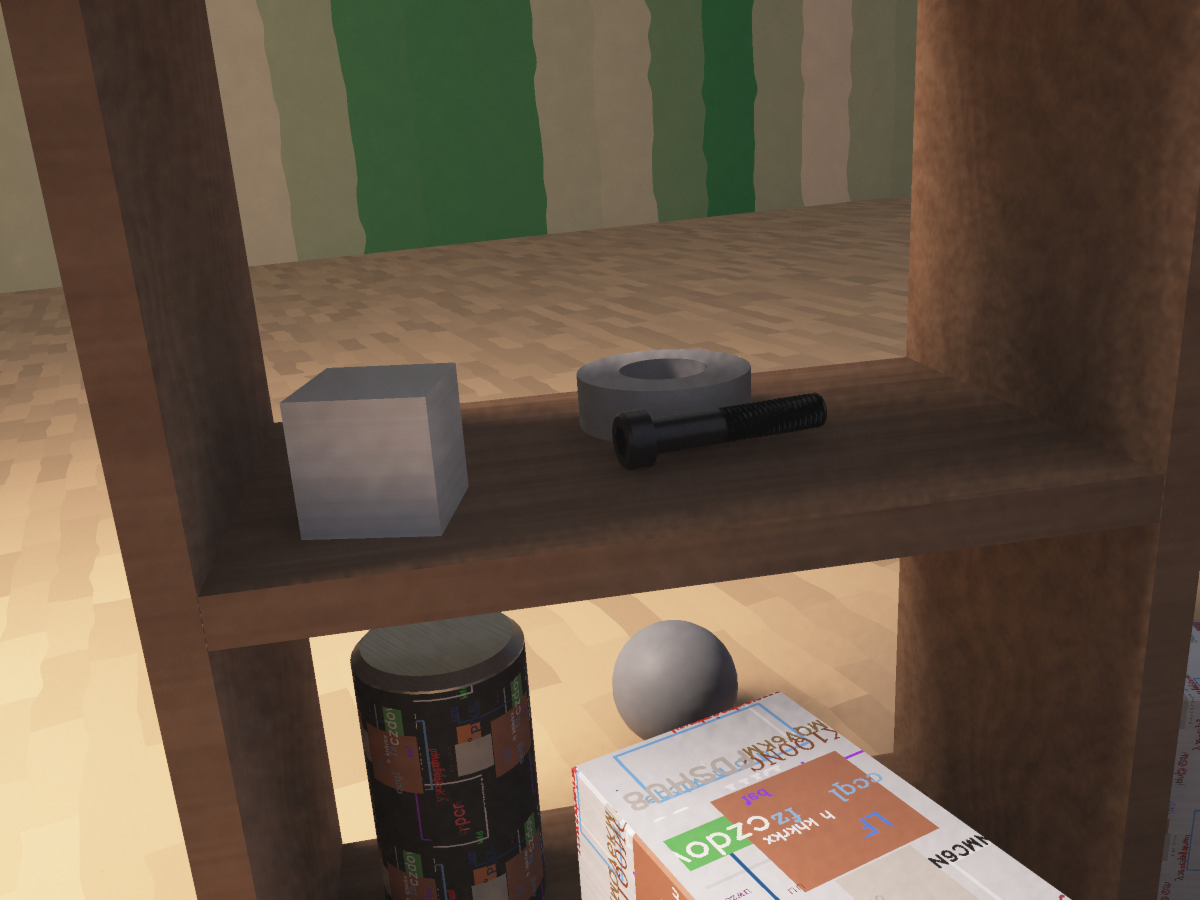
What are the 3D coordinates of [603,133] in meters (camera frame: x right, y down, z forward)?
(0.010, -0.931, 3.038)

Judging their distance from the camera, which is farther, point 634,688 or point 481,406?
point 634,688

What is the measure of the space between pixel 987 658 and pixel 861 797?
207 mm

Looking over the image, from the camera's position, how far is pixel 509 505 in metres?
0.30

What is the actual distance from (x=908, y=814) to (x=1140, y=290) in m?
0.17

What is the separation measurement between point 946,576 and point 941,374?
86mm

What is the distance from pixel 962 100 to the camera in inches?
15.00

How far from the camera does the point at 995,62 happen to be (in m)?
0.36

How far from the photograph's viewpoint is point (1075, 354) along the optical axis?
0.33 meters

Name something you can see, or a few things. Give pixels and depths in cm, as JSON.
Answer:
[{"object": "block", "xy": [376, 451], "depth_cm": 27.8}, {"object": "can", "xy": [451, 759], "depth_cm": 37.3}]

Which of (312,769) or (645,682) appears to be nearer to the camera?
(312,769)

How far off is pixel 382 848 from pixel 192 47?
0.969 ft

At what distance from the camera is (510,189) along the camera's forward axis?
2.96m

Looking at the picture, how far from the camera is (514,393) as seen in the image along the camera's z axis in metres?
1.29

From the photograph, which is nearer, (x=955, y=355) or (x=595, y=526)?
(x=595, y=526)

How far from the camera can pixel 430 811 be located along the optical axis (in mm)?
379

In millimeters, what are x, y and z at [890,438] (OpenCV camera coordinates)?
(96, -4, 342)

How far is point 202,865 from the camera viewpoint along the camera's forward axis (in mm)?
277
